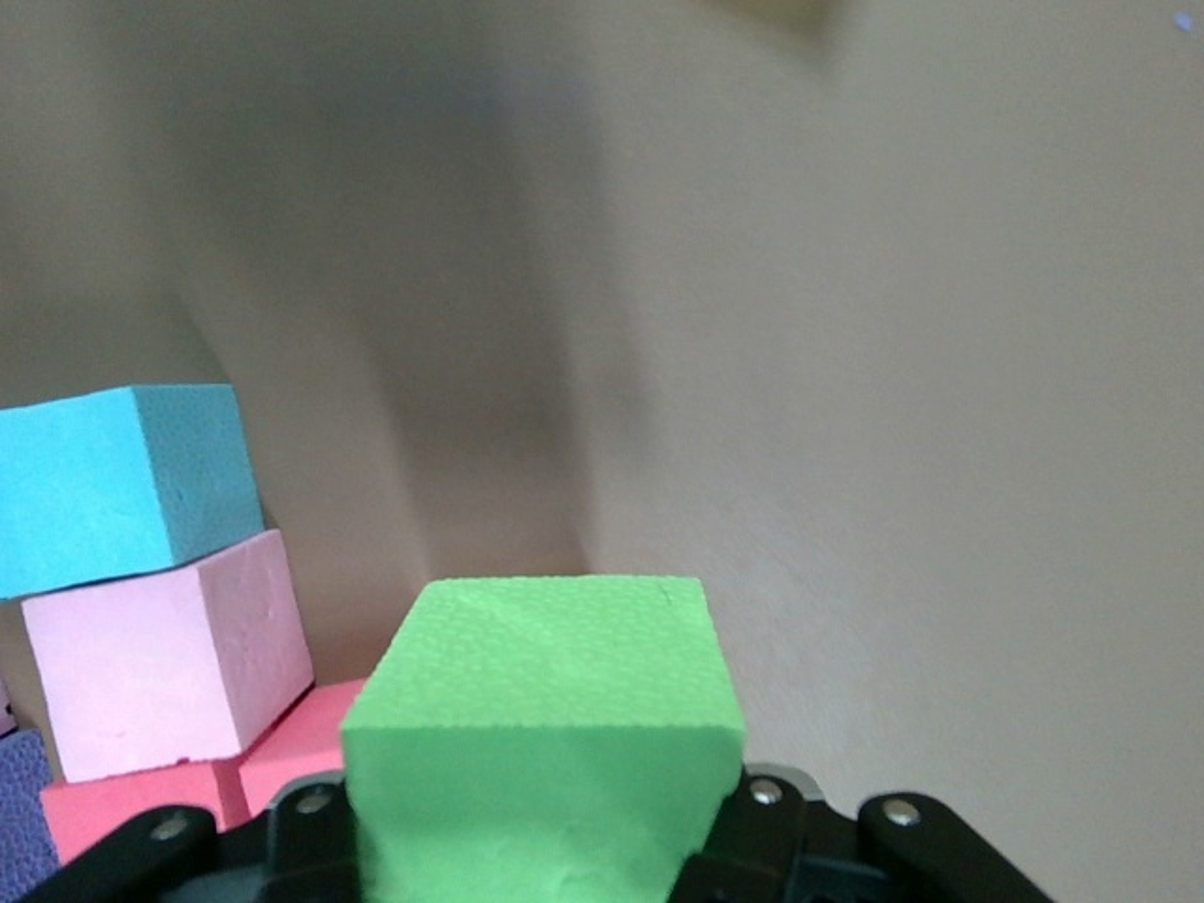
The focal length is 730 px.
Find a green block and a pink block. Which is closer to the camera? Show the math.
Green block: pixel (540, 745), depth ≈ 10.4 cm
Pink block: pixel (164, 657), depth ≈ 23.3 cm
Comparison: 10.4 < 23.3
Closer to the camera: green block
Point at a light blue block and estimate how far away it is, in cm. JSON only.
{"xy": [123, 488], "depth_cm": 22.7}
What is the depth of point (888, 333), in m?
0.28
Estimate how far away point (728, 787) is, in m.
0.11
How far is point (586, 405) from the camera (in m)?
0.28
